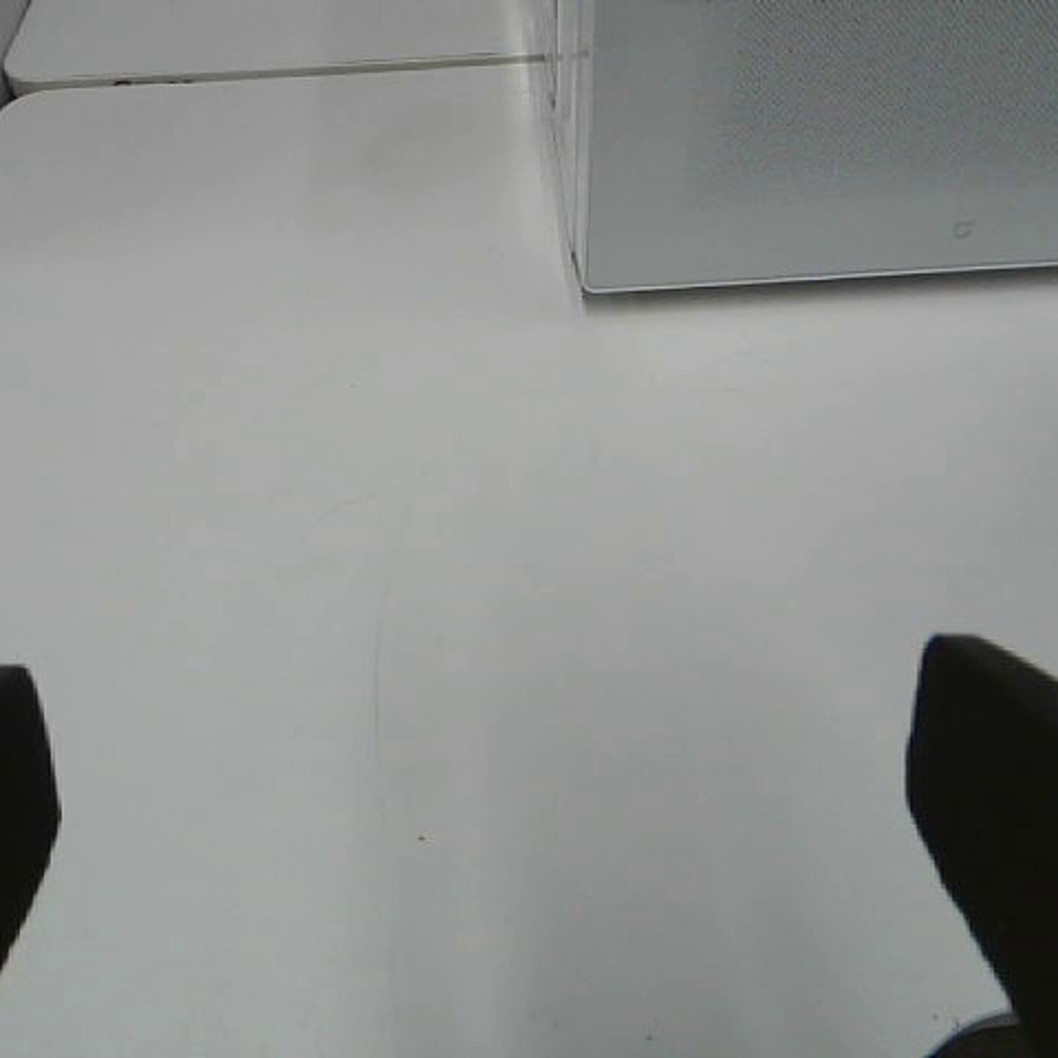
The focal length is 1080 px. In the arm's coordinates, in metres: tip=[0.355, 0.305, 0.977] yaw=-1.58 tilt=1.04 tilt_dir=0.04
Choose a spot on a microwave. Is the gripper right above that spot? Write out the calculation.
Microwave: pixel (887, 133)
Going straight down, the gripper lands: below the image
Gap right in the image ~ 0.162 m
Gap up in the image ~ 0.355 m
Image right, in the arm's axes = (cos(yaw), sin(yaw)) = (cos(-1.58), sin(-1.58)) = (-0.009, -1.000)
Image up, in the arm's axes = (-sin(yaw), cos(yaw)) = (1.000, -0.009)
Move = gap right * image right + gap up * image up = 0.162 * (-0.009, -1.000) + 0.355 * (1.000, -0.009) = (0.354, -0.165) m
New position = tip + move = (0.355, 0.305) + (0.354, -0.165) = (0.709, 0.140) m
Length of the move = sqrt(0.354**2 + (-0.165)**2) = 0.391 m
Lined up (within 0.02 m)? 0.391 >= 0.02, so no
